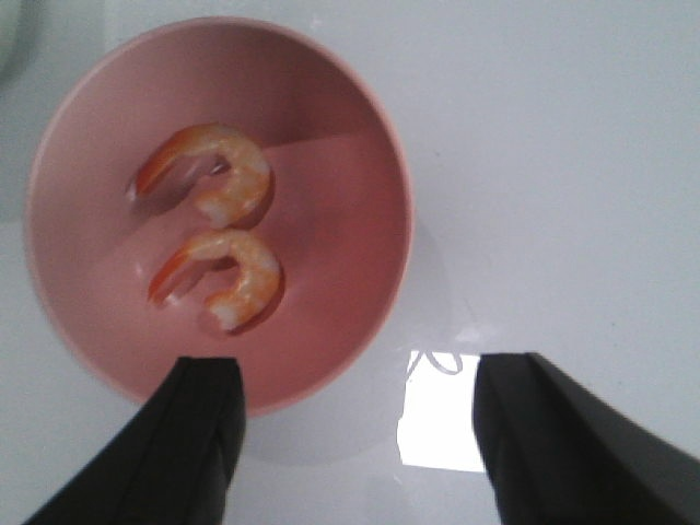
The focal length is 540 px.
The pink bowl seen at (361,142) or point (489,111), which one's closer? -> The closer one is the pink bowl seen at (361,142).
